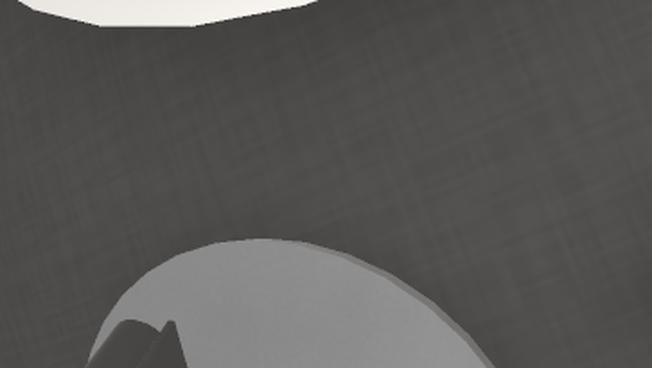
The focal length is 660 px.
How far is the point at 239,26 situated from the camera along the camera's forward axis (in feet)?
0.390

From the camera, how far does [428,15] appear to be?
0.347 ft

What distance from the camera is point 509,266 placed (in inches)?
3.98

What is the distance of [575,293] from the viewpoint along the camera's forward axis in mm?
97

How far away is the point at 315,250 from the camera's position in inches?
4.30

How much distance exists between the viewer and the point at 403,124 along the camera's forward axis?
0.107 metres
